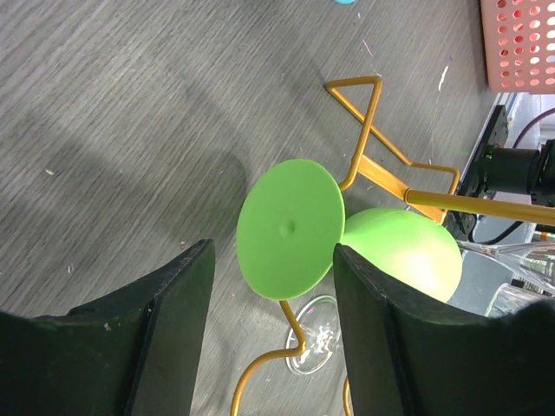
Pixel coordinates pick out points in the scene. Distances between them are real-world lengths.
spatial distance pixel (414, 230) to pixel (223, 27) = 17.5 cm.
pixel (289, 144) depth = 22.7 cm.
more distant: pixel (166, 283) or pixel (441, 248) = Pixel (441, 248).
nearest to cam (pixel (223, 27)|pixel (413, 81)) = Pixel (223, 27).
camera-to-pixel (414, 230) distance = 23.4 cm.
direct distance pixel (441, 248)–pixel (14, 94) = 25.7 cm.
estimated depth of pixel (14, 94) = 12.4 cm.
